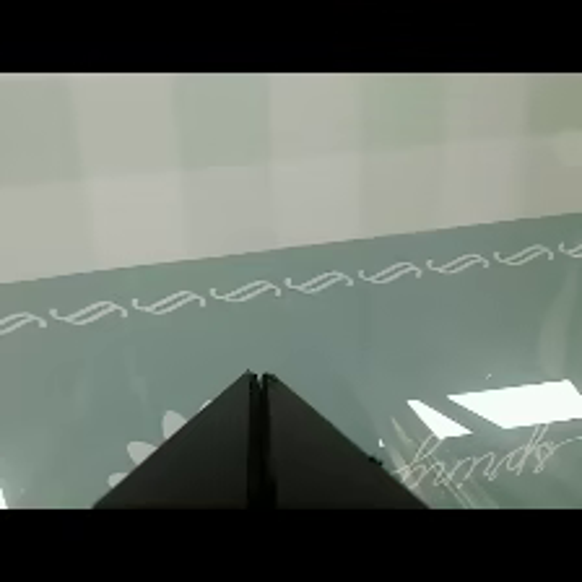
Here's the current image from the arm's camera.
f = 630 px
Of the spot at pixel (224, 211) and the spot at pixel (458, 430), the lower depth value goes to the spot at pixel (224, 211).
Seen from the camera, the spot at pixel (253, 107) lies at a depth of 26.0 centimetres.
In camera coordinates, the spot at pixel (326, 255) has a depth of 28.9 centimetres.
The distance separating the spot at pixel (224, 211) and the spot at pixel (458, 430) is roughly 17.4 centimetres.
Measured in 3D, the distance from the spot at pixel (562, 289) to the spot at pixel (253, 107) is 18.4 centimetres.
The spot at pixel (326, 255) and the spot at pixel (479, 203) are 7.8 centimetres apart.
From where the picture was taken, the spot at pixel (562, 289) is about 32.0 centimetres away.
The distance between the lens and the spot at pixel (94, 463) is 29.8 centimetres.
